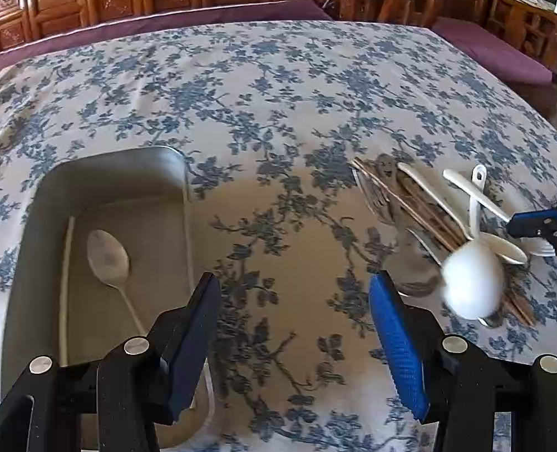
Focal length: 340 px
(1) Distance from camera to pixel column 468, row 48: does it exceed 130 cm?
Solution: no
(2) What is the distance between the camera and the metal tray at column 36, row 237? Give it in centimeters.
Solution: 20.2 cm
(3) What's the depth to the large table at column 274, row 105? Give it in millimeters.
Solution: 386 mm
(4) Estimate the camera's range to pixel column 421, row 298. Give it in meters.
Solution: 0.233 m
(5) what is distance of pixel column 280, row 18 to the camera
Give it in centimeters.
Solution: 93.4 cm
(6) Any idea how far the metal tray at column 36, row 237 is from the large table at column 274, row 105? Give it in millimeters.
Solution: 294 mm
